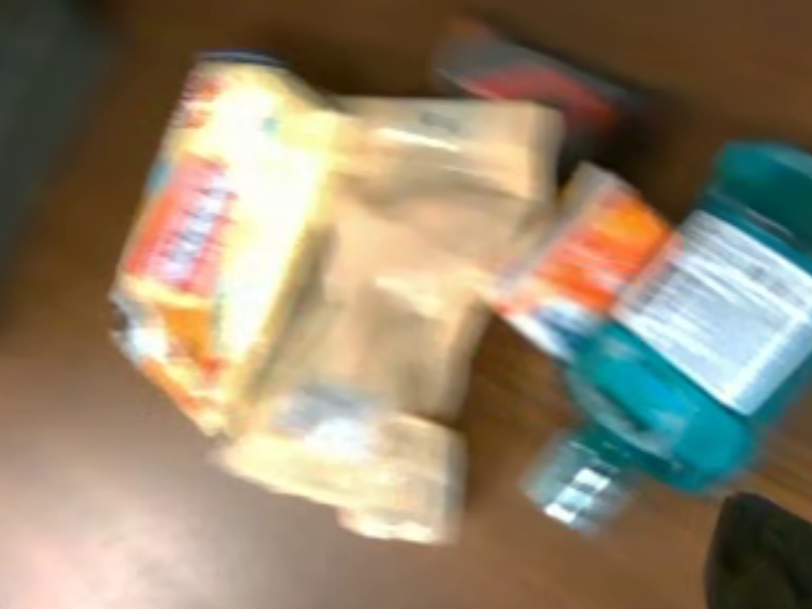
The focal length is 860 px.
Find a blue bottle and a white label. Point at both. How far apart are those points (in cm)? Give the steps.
Blue bottle: at (792, 255), depth ≈ 32.0 cm
White label: at (729, 308), depth ≈ 32.7 cm
Difference in the image plane ≈ 2.9 cm
Depth difference = 32.7 − 32.0 = 0.7 cm
Straight-line distance = √(difference in the image plane² + depth difference²) = √(2.9² + 0.7²) = 3.0 cm
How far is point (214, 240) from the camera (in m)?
0.516
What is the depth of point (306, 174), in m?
0.491
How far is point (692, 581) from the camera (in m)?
0.334
